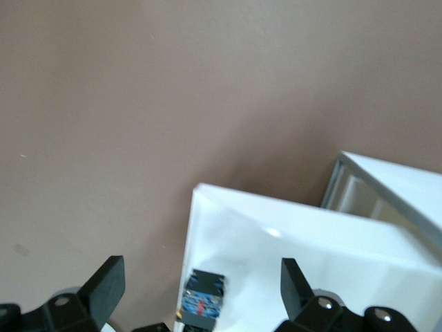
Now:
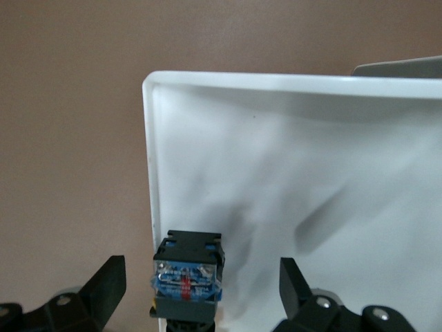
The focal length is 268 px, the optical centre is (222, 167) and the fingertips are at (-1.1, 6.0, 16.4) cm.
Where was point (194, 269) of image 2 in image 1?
[207, 297]
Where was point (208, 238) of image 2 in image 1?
[217, 278]
